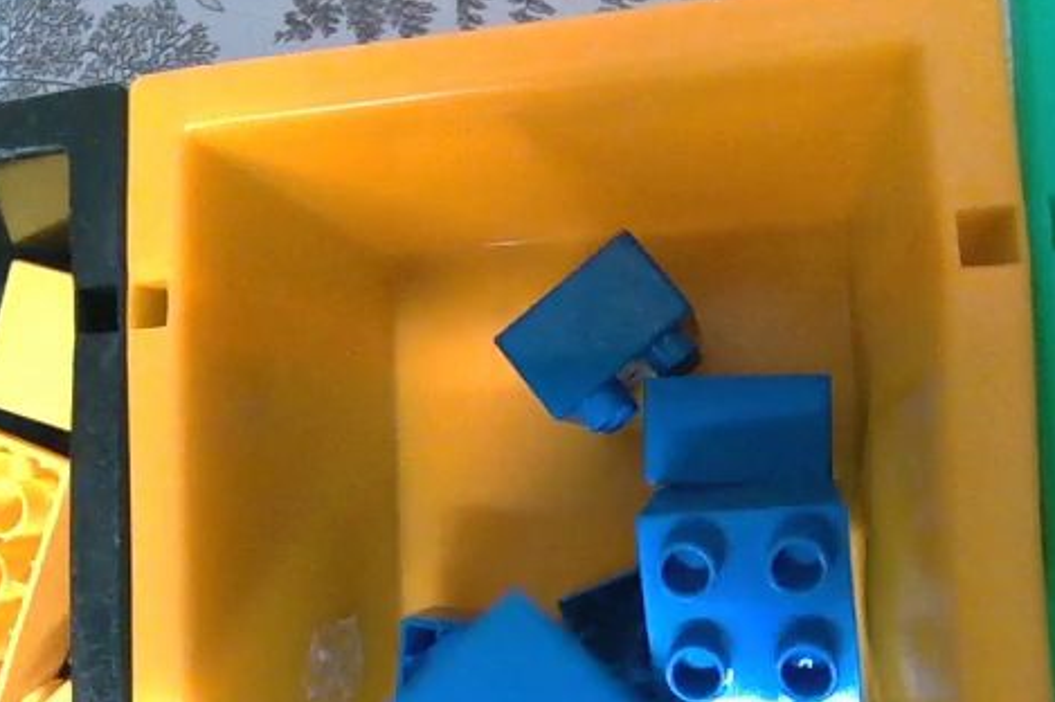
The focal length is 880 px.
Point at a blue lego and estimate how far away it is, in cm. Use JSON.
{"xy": [612, 327], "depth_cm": 15.6}
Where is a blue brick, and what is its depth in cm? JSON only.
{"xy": [743, 563], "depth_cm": 13.5}
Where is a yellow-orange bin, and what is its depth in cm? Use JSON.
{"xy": [354, 212], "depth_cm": 15.8}
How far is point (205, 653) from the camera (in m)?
0.12
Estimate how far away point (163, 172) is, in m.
0.13
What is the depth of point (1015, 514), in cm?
10.0
